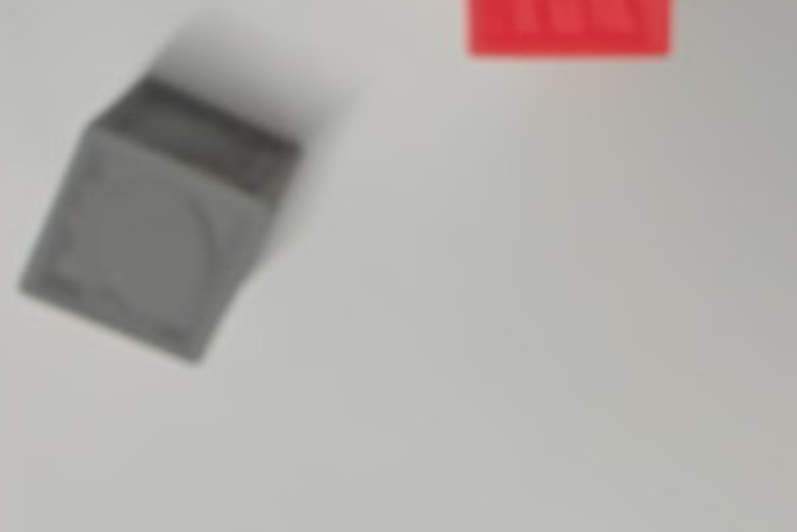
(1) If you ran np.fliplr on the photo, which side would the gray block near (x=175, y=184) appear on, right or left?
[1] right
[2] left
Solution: [1]
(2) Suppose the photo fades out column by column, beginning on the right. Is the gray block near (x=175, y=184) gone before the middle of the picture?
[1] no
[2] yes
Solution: [1]
